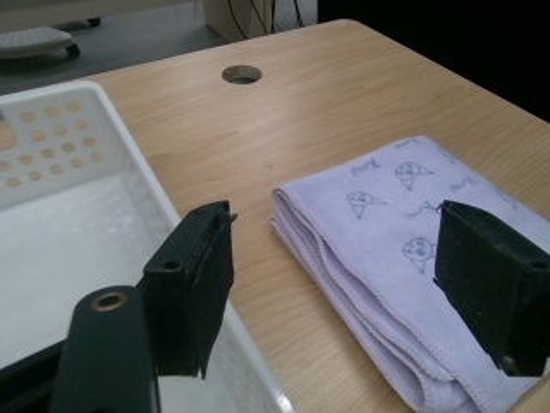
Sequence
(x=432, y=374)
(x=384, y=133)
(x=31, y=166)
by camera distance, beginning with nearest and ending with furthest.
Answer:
(x=432, y=374) → (x=31, y=166) → (x=384, y=133)

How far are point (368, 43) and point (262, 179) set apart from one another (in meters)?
0.325

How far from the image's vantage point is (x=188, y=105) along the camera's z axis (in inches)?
16.24

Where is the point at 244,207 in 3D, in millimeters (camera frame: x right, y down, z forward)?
(-24, 1, 310)

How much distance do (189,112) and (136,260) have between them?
19.2cm

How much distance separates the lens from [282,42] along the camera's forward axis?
1.737ft

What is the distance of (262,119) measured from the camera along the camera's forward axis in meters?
0.396

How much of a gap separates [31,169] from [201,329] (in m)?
0.283

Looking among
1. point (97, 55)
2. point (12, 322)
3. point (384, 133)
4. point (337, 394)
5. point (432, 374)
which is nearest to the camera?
point (432, 374)

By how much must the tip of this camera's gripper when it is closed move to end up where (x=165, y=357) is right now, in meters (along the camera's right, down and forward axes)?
(-0.037, 0.022, -0.039)

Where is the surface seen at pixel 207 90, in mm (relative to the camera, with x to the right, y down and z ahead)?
(-78, -134, 436)

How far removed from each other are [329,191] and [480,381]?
6.05 inches

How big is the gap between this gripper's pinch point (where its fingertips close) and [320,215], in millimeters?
149

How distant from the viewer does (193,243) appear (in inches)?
3.09

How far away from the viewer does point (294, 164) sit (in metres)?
0.348

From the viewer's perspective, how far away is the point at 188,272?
0.234ft

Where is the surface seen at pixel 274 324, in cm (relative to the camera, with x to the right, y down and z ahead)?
(0.0, 7.6, 24.1)

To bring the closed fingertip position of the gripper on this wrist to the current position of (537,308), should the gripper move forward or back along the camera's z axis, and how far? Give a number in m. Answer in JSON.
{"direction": "back", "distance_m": 0.046}

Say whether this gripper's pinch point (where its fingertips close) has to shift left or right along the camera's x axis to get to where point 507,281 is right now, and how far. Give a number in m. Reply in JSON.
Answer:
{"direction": "right", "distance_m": 0.030}

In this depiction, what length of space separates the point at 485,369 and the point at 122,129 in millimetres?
253

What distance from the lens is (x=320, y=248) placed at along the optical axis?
246 mm

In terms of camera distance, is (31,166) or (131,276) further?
(31,166)

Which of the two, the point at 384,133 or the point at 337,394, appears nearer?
the point at 337,394

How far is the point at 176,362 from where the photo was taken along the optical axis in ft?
0.241

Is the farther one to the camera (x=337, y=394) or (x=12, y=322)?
(x=12, y=322)

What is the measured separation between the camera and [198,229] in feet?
0.278

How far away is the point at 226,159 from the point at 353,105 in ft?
0.543
